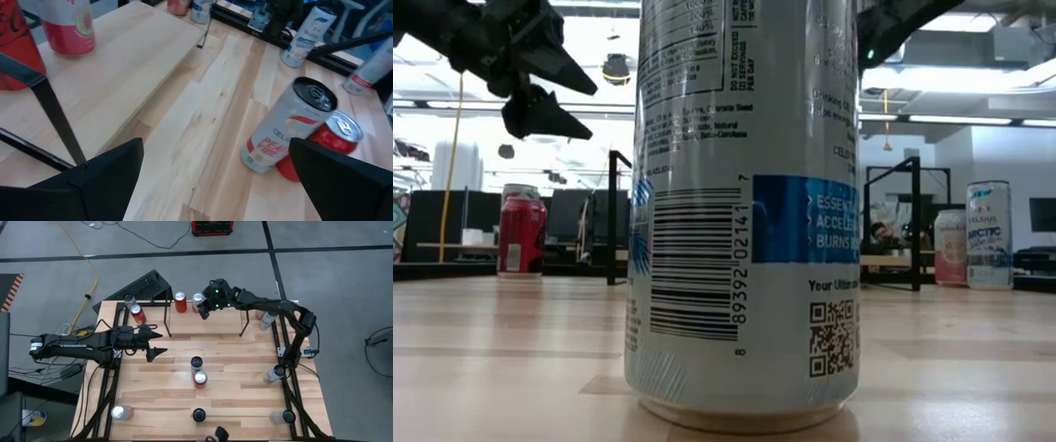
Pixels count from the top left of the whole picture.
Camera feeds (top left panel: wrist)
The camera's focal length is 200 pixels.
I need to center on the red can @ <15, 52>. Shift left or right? The red can @ <15, 52> is positioned to the gripper's left.
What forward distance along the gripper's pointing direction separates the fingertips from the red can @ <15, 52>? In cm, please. To be level with the red can @ <15, 52>, the gripper must still advance 13.2cm.
